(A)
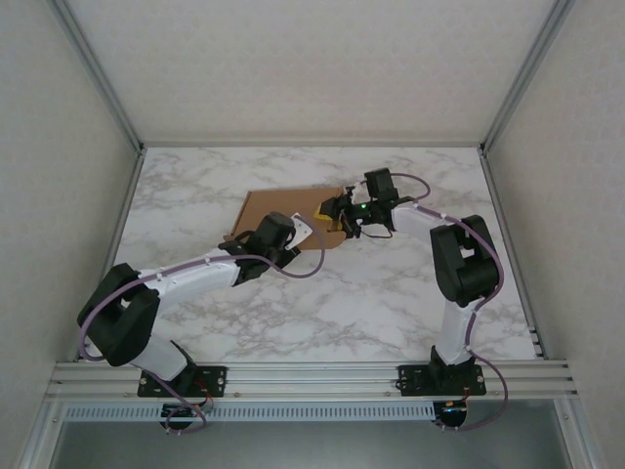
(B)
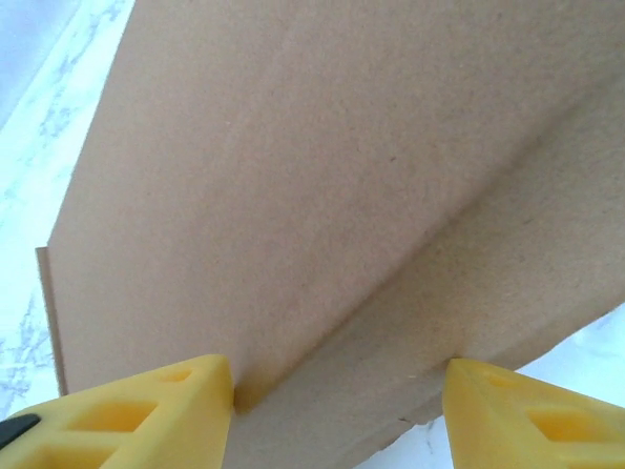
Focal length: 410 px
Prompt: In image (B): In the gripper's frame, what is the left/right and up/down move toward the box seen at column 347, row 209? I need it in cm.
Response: right by 0.1, up by 4.2

